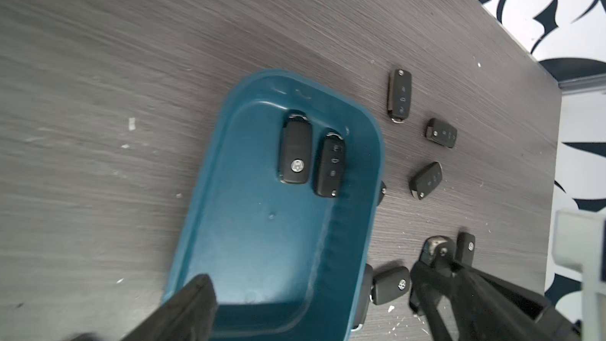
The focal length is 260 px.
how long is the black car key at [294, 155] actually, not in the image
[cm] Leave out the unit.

6.9

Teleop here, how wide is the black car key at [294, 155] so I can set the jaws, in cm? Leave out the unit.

3.3

